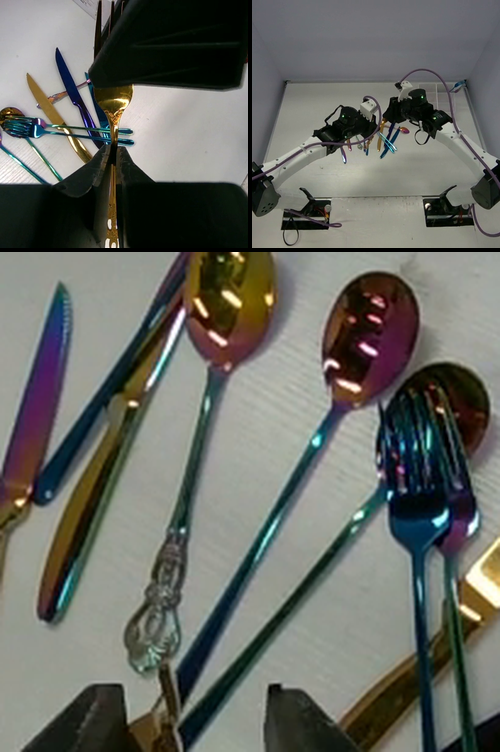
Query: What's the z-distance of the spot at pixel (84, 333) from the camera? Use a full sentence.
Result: The z-distance from the camera to the spot at pixel (84, 333) is 46.1 centimetres.
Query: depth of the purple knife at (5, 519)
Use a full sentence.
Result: From where the picture was taken, the purple knife at (5, 519) is about 44.6 centimetres away.
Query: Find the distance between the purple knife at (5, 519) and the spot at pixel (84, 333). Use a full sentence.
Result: From the purple knife at (5, 519) to the spot at pixel (84, 333) it is 9.6 centimetres.
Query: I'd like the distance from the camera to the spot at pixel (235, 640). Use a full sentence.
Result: The camera depth at the spot at pixel (235, 640) is 39.9 centimetres.
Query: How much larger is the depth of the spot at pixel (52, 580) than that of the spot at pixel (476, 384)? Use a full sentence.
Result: Measured from the camera, the spot at pixel (52, 580) sits behind the spot at pixel (476, 384) by 5.7 centimetres.
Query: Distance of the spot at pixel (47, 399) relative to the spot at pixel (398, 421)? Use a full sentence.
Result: The 3D distance between the spot at pixel (398, 421) and the spot at pixel (47, 399) comes to 17.2 centimetres.
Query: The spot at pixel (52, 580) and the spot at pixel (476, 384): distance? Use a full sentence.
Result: The Euclidean distance from the spot at pixel (52, 580) to the spot at pixel (476, 384) measures 20.0 centimetres.
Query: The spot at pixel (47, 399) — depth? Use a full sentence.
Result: The estimated depth of the spot at pixel (47, 399) from the camera is 45.6 centimetres.
